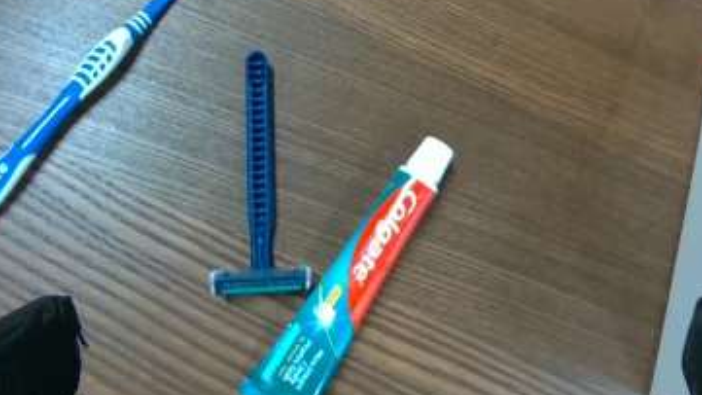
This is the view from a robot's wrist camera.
Which word, right or left, makes 'the blue-and-white toothbrush at (82, 72) is not to the ___ of the gripper' true from the camera's view?
Right.
If an outpainting tool extended the scene outward past the toothpaste tube at (345, 288), away from the blue-and-white toothbrush at (82, 72), which border would grow, left or right?
Right.
